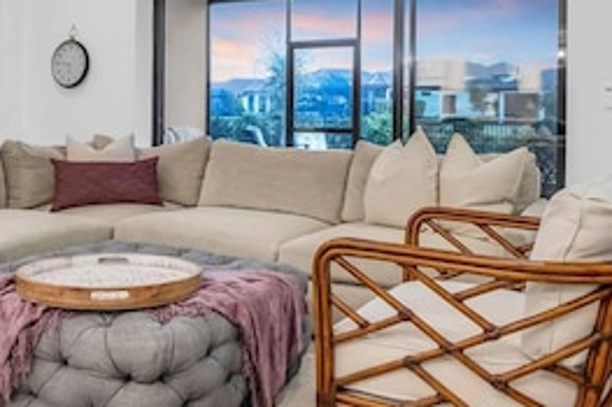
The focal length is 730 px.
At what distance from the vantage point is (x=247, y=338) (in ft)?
7.94

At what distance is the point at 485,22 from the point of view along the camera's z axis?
5.09 meters

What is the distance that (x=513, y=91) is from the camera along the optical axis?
5.08 metres

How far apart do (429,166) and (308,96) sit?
2.98 meters

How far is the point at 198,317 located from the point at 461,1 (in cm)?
370

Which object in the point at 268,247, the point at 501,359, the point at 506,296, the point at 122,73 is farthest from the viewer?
the point at 122,73

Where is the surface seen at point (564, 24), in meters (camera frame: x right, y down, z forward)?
(1.64, -1.17, 4.73)

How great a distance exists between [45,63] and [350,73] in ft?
9.23

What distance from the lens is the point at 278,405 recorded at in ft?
8.60

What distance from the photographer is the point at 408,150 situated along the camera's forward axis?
3.81 metres

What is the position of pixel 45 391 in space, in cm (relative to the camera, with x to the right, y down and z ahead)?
(-76, 54, 215)

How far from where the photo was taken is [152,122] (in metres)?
6.25

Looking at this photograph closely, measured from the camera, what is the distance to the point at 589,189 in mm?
1834

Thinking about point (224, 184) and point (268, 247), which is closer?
point (268, 247)

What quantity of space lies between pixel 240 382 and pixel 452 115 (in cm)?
335

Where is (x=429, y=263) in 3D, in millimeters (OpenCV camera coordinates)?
(296, 139, 1870)

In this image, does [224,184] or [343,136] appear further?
[343,136]

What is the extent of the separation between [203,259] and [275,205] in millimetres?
1249

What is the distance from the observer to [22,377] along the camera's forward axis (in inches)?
86.5

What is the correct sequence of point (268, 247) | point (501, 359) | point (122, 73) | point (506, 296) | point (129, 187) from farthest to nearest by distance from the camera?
point (122, 73)
point (129, 187)
point (268, 247)
point (506, 296)
point (501, 359)

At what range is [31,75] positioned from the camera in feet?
21.4

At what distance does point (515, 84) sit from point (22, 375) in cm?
391

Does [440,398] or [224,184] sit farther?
[224,184]
